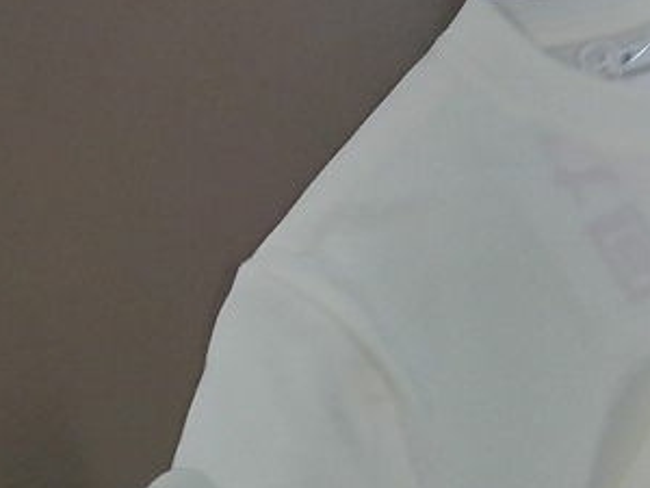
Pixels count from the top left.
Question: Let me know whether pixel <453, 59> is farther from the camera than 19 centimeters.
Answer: yes

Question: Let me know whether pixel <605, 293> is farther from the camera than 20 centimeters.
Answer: yes

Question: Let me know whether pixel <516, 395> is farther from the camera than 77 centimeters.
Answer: no

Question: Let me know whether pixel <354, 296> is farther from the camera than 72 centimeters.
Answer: no

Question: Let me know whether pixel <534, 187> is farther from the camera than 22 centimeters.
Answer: yes

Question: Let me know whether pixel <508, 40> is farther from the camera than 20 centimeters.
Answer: yes

